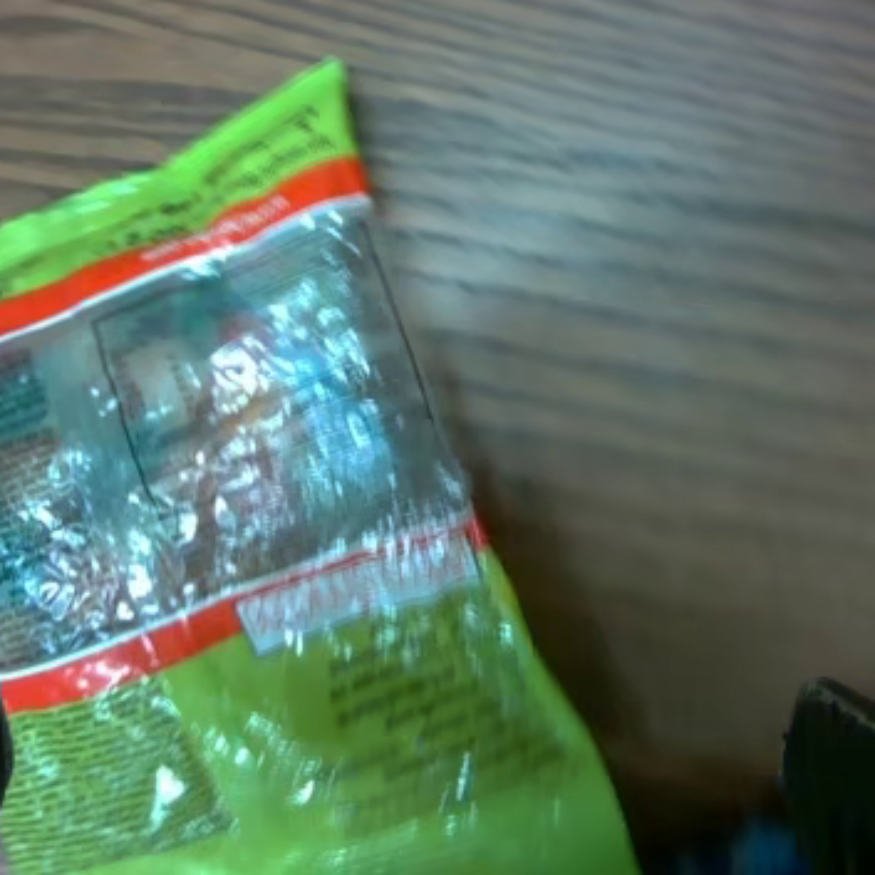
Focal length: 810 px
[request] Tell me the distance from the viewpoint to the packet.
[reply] 0.154 meters
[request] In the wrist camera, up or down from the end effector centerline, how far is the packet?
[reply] 0.012 meters up
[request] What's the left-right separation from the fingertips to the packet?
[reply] 0.052 meters to the left
